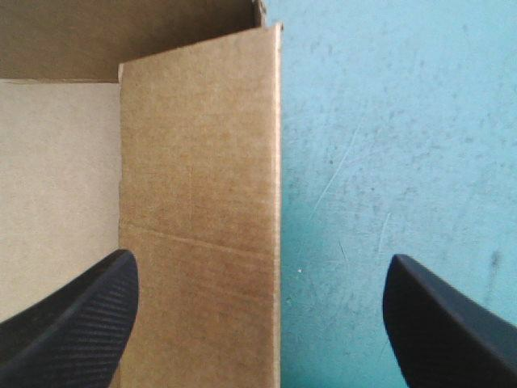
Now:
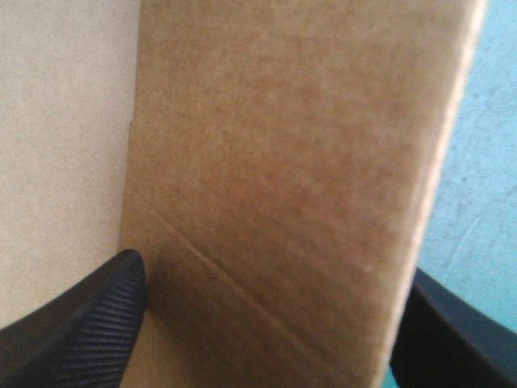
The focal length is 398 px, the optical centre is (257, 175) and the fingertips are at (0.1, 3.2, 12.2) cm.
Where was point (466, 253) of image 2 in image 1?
[388, 239]
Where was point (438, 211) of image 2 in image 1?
[361, 213]
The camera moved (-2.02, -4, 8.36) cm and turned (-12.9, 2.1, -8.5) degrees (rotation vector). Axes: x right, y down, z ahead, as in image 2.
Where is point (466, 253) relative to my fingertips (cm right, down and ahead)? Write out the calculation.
In image 1: (388, 239)
Lens distortion: small
Without the rotation = (388, 239) rotated by (12.9, -2.1, 8.5) degrees = (366, 166)
Disparity in x = 366 − 466 = -100 px
Pixels from centre = 366 − 257 = 109 px
Depth = (focal length × move right − pixels from centre × move ahead) ÷ disparity = (398 × (-2.02) − 109 × 8.36) ÷ (-100) = (-803.96 − 911.24) ÷ (-100) = -1715.2 ÷ (-100) = 17.2 cm
Right of the camera = (x − centre x) × depth ÷ focal length = (466 − 257) × 17.2 ÷ 398 = 9.0 cm
Down from the camera = (y − centre y) × depth ÷ focal length = (253 − 175) × 17.2 ÷ 398 = 3.4 cm
Offset = (right, down, depth) − fingertips = (9.0, 3.4, 17.2) − (0.1, 3.2, 12.2) = (8.9, 0.2, 5.0) cm
Would the fingertips close on that exact spot? no
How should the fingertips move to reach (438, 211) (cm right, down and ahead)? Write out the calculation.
In image 1: (361, 213)
Lens distortion: small
Without the rotation = (361, 213) rotated by (12.9, -2.1, 8.5) degrees = (345, 137)
Disparity in x = 345 − 438 = -93 px
Pixels from centre = 345 − 257 = 88 px
Depth = (focal length × move right − pixels from centre × move ahead) ÷ disparity = (398 × (-2.02) − 88 × 8.36) ÷ (-93) = (-803.96 − 735.68) ÷ (-93) = -1539.64 ÷ (-93) = 16.6 cm
Right of the camera = (x − centre x) × depth ÷ focal length = (438 − 257) × 16.6 ÷ 398 = 7.5 cm
Down from the camera = (y − centre y) × depth ÷ focal length = (211 − 175) × 16.6 ÷ 398 = 1.5 cm
Offset = (right, down, depth) − fingertips = (7.5, 1.5, 16.6) − (0.1, 3.2, 12.2) = (7.4, -1.7, 4.4) cm
Would the fingertips close on that exact spot? no
